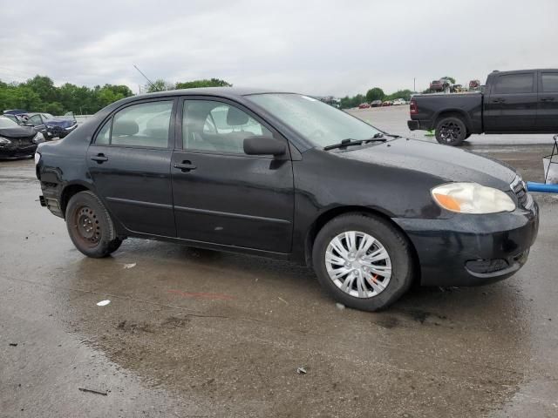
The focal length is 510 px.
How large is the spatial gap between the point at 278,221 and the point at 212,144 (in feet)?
2.97

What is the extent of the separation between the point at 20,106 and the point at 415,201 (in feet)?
228

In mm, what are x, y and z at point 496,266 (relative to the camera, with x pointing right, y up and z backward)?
(1443, -385, -3373)

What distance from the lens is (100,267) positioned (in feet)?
16.2

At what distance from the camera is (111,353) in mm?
3254

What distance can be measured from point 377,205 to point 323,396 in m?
1.36

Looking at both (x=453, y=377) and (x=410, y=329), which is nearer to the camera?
(x=453, y=377)

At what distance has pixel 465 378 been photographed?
2.80m

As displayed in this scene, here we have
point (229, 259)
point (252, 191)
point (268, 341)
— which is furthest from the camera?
point (229, 259)

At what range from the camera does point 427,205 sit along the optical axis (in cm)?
336

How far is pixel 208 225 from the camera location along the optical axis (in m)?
4.26

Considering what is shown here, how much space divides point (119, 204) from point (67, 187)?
2.53 ft

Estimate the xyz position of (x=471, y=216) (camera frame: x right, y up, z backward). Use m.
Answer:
(1.25, -0.05, -3.30)

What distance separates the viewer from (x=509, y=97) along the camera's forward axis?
12172mm

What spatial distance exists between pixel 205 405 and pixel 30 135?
15.9 m

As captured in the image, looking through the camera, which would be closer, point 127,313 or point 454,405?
point 454,405

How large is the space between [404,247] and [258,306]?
46.7 inches

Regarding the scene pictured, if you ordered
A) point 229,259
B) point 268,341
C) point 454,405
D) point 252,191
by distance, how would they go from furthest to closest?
point 229,259, point 252,191, point 268,341, point 454,405

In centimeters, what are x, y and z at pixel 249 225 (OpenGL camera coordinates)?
(-23, -13, -404)

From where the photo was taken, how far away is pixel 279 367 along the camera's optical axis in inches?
118

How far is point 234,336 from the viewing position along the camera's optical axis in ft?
11.1

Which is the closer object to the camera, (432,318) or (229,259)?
(432,318)

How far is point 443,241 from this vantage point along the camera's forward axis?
10.9ft
